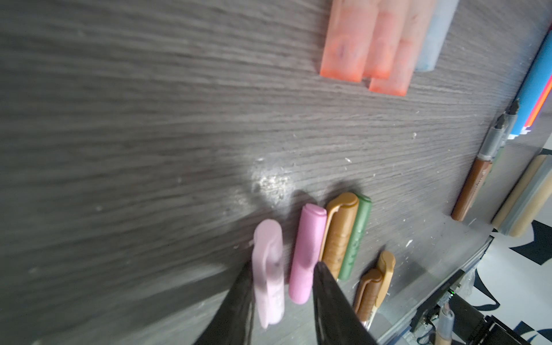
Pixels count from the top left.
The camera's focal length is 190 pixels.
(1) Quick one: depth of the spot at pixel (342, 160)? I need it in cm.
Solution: 10.1
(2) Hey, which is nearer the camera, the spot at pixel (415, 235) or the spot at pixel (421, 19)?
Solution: spot at pixel (421, 19)
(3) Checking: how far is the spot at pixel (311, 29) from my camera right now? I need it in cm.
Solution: 6.7
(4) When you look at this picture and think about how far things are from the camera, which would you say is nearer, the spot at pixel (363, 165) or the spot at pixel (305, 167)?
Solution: spot at pixel (305, 167)
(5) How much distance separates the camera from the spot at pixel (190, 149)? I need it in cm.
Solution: 6.2
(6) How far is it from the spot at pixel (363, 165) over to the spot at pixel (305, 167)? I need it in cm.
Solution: 4.2
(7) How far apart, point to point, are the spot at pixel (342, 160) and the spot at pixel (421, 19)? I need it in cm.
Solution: 6.1
